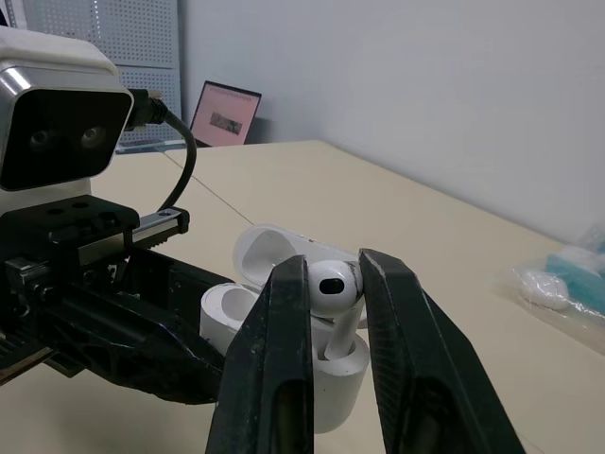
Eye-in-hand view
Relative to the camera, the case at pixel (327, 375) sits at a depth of 3.8 inches.
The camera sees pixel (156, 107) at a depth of 6.2 inches.
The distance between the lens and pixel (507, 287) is 16.9 inches.
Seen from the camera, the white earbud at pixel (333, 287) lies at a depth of 3.6 inches.
